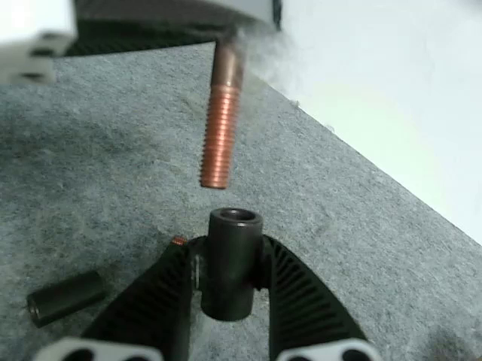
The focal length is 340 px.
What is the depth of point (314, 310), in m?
0.090
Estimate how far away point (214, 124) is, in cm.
11.4
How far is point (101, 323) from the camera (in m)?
0.080
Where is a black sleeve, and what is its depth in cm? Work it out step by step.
Location: (234, 226)
Edges: (219, 320), (238, 208)
Apparent span = sqrt((238 - 219)^2 + (320 - 208)^2) = 114 px
Actual span: about 4.1 cm
Depth = focal length * actual span / apparent span = 340 * 4.1 / 114 = 12.2 cm
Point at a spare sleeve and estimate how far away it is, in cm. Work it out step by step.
Location: (66, 297)
Edges: (60, 282), (73, 313)
Apparent span = sqrt((73 - 60)^2 + (313 - 282)^2) = 34 px
Actual span: about 1.9 cm
Depth = focal length * actual span / apparent span = 340 * 1.9 / 34 = 19.0 cm
